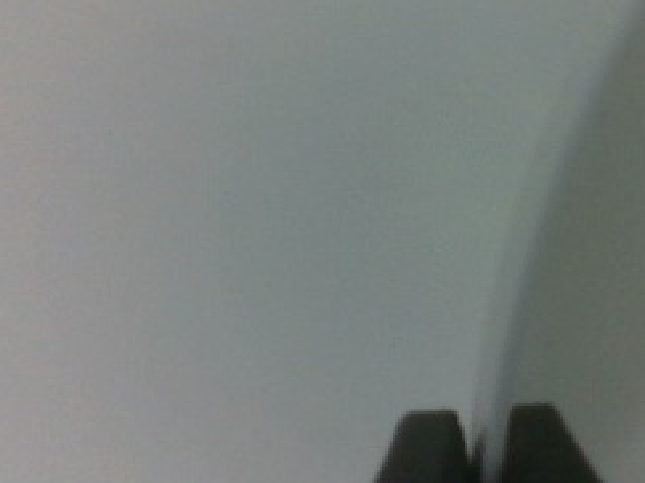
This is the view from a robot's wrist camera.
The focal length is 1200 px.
Q1. what depth is the spot at pixel <558, 269> at
Report lengths in cm.
A1. Somewhere near 13.3 cm.

Q2. the depth at the spot at pixel <157, 287> in cm?
A2. That's 18.6 cm.

Q3. I'd like to know the distance between the spot at pixel <378, 417> and the spot at pixel <43, 120>. Report lengths in cm.
A3. Around 6.8 cm.

Q4. Is the spot at pixel <396, 157> in excess of 10 cm from the lens? Write 1 for yes and 0 for no.
A4. 1

Q5. How far apart, point to point, are the spot at pixel <157, 287> and the spot at pixel <293, 234> in cm?
A5. My estimate is 2.2 cm.

Q6. Estimate the distance between the camera and the spot at pixel <293, 234>. Report lengths in cm.
A6. Its depth is about 18.5 cm.

Q7. What is the distance between the camera and the spot at pixel <378, 417> in cm?
A7. Approximately 19.0 cm.

